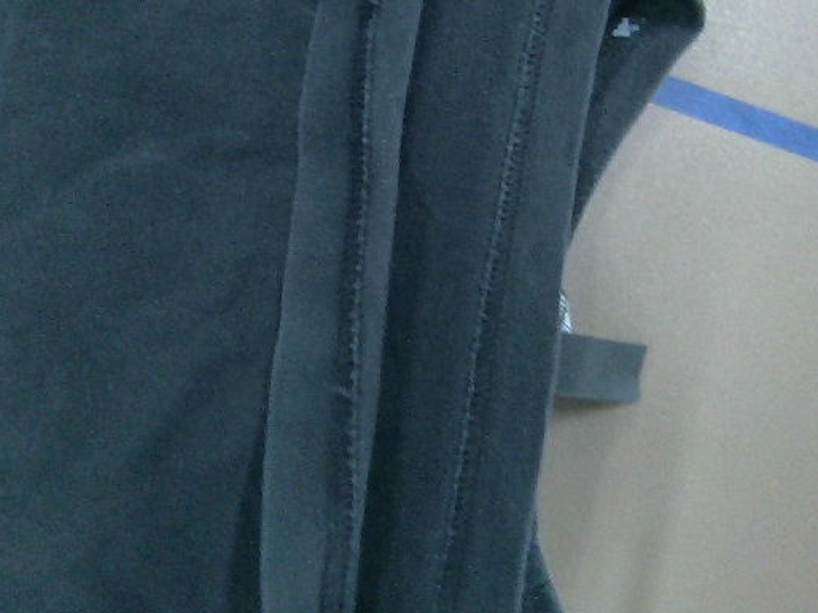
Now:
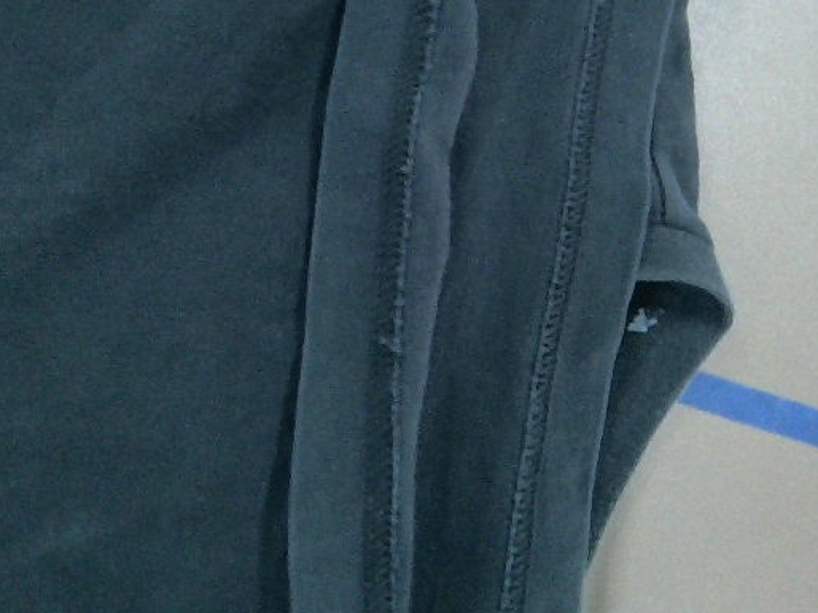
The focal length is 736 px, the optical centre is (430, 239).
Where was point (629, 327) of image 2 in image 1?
[613, 30]
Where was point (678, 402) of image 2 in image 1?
[657, 99]
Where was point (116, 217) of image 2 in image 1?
out of view
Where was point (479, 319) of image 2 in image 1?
[480, 9]
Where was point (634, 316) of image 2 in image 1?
[618, 22]
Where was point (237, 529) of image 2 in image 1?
[274, 163]
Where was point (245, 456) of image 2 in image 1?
[282, 106]
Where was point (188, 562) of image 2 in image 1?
[234, 185]
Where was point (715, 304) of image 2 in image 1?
[690, 8]
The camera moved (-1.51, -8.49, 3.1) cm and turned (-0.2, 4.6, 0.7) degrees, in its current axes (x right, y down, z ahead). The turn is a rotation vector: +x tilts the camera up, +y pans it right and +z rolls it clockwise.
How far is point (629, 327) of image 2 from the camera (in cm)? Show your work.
Match in image 1: (613, 30)
Lens distortion: small
With the camera's turn undone = (613, 30) rotated by (0.2, -4.6, -0.7) degrees = (549, 29)
Parallax in y = 29 - 327 = -298 px
Pixels from centre = 29 - 239 = -210 px
Depth = (focal length * move down - pixels from centre * move ahead) / parallax = (736 * (-8.49) - (-210) * 3.1) / (-298) = (-6248.64 - (-651)) / (-298) = -5597.64 / (-298) = 18.8 cm
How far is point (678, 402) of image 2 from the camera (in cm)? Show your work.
Match in image 1: (657, 99)
Lens distortion: small
With the camera's turn undone = (657, 99) rotated by (0.2, -4.6, -0.7) degrees = (592, 97)
Parallax in y = 97 - 402 = -305 px
Pixels from centre = 97 - 239 = -142 px
Depth = (focal length * move down - pixels from centre * move ahead) / parallax = (736 * (-8.49) - (-142) * 3.1) / (-305) = (-6248.64 - (-440.2)) / (-305) = -5808.44 / (-305) = 19.0 cm
